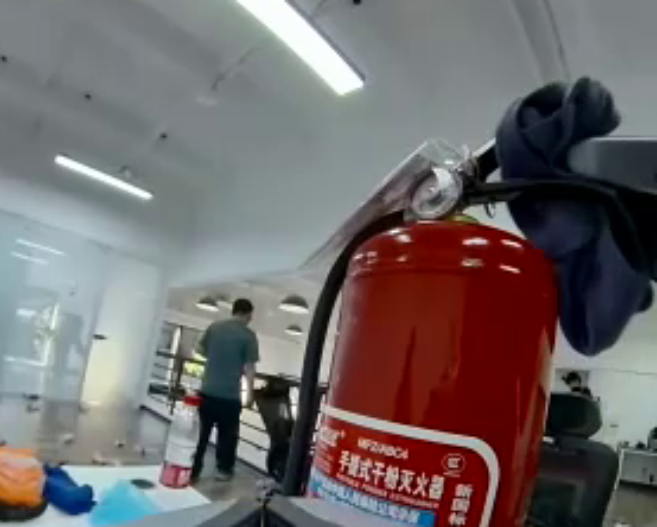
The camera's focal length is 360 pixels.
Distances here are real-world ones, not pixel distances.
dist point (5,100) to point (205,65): 2.64 m
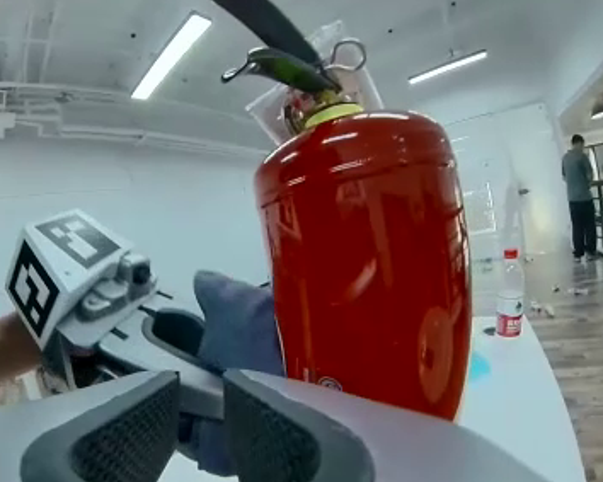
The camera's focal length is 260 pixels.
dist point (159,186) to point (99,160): 0.97 m
